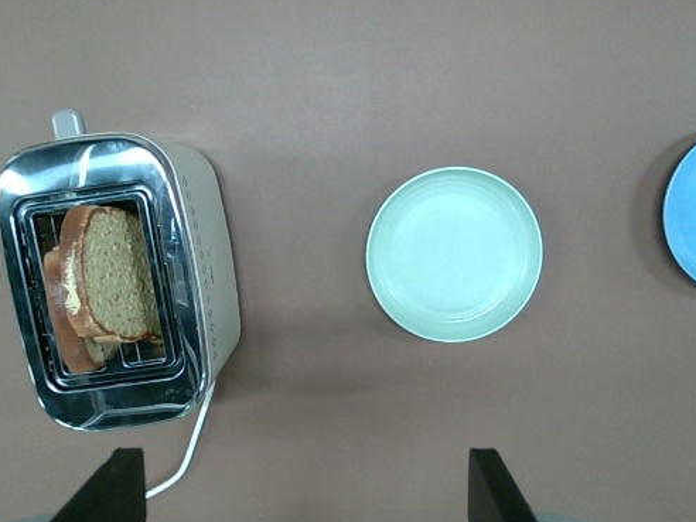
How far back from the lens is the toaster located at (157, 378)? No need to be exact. roughly 466 mm
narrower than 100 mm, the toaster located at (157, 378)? no
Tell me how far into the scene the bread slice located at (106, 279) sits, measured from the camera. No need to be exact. roughly 420 mm
